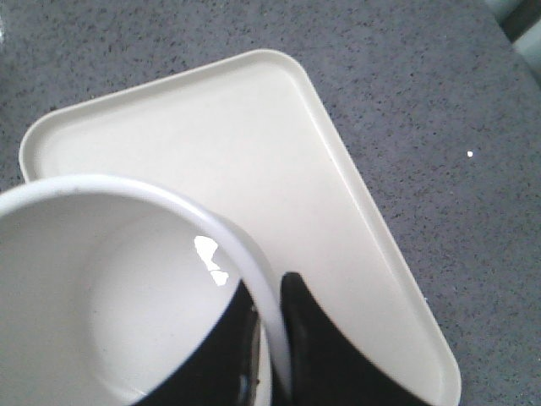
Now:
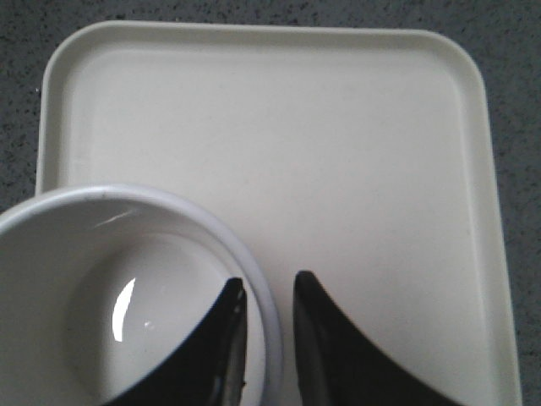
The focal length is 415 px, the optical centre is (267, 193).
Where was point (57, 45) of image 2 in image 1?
[18, 141]
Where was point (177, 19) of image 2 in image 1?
[92, 96]
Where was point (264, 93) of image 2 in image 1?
[169, 123]
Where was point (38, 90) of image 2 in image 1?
[16, 175]
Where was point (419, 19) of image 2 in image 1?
[252, 42]
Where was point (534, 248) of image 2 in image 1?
[373, 157]
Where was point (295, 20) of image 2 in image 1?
[172, 70]
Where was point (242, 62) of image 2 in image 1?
[147, 108]
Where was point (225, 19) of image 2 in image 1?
[125, 85]
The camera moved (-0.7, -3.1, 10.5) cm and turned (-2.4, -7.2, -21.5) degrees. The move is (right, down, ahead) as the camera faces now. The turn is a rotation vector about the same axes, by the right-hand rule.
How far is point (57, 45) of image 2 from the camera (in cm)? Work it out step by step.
Same point in image 1: (18, 141)
Lens distortion: small
Corrected for the turn = (18, 141) rotated by (2.4, 7.2, 21.5) degrees = (118, 53)
Parallax in x = 118 - 57 = 61 px
Pixels from centre = 118 - 267 = -149 px
Depth = (focal length * move right - pixels from centre * move ahead) / parallax = (415 * (-0.7) - (-149) * 10.5) / 61 = (-290.5 - (-1564.5)) / 61 = 1274 / 61 = 20.9 cm
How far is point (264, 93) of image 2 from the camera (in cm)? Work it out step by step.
Same point in image 1: (169, 123)
Lens distortion: small
Corrected for the turn = (169, 123) rotated by (2.4, 7.2, 21.5) degrees = (256, 85)
Parallax in x = 256 - 264 = -8 px, too small to triangulate
Estimated depth ~ 22.0 cm
